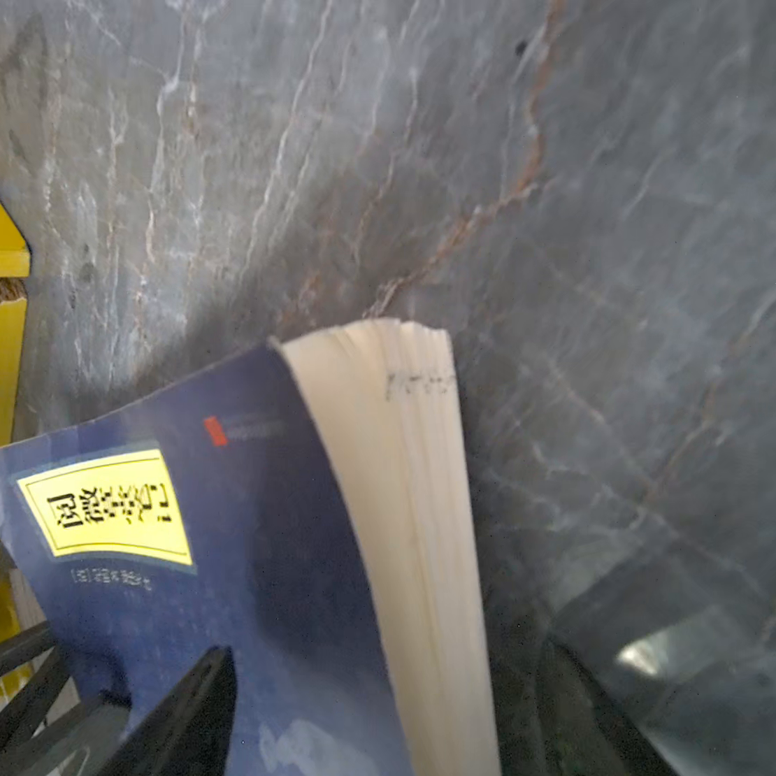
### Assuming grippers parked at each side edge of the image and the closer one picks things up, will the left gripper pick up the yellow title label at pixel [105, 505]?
Yes

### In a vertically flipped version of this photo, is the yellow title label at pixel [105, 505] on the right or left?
Left

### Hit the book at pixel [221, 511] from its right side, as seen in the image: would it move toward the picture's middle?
No

